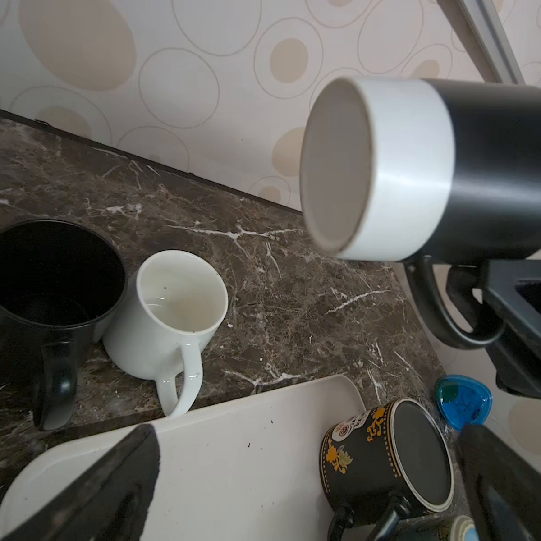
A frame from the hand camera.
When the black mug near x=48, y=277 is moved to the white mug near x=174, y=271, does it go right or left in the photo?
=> right
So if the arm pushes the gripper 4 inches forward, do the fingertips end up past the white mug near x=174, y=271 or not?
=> no
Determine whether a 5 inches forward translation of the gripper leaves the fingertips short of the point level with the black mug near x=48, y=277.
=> yes
